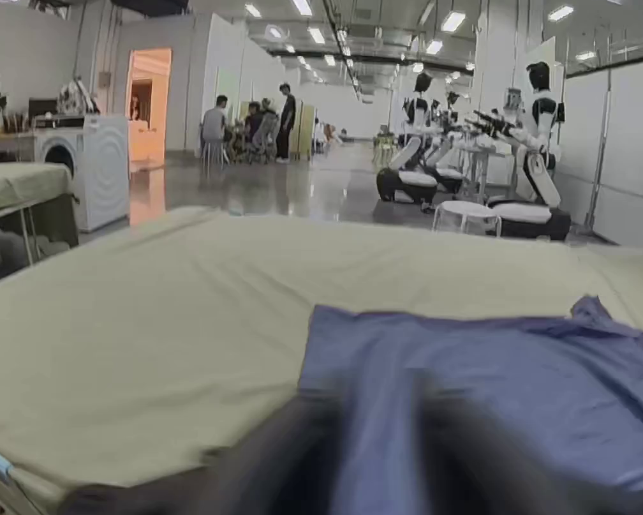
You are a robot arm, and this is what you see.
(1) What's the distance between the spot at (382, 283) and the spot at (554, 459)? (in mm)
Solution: 509 millimetres.
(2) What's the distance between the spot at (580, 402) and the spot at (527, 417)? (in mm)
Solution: 92 millimetres.
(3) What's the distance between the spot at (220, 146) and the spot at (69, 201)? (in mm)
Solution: 5566 millimetres.
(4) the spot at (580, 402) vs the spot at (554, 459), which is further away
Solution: The spot at (580, 402).
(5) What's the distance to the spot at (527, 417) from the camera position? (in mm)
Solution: 367 millimetres.
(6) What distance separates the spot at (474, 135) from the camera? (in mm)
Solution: 4491 millimetres.
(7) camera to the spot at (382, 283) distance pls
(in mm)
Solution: 764 millimetres.
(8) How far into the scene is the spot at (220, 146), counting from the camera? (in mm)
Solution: 6845 millimetres.
